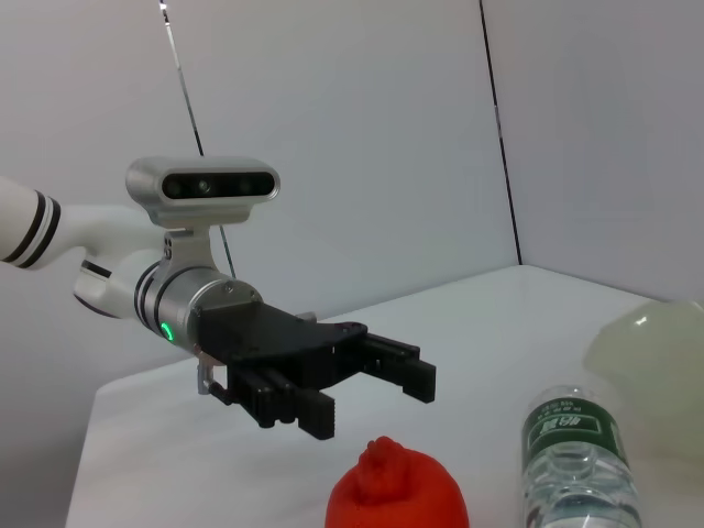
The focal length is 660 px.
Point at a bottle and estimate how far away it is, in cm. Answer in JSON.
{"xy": [578, 481], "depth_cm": 33.4}
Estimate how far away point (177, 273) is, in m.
0.427
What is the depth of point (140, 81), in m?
0.781
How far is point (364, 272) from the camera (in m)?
0.905
